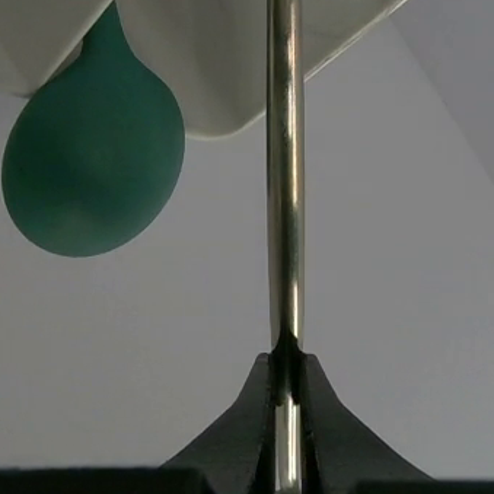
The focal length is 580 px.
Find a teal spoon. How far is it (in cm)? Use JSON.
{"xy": [95, 144], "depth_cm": 10.6}
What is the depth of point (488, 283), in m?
0.497
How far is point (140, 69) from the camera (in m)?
0.115
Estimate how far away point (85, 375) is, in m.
0.362
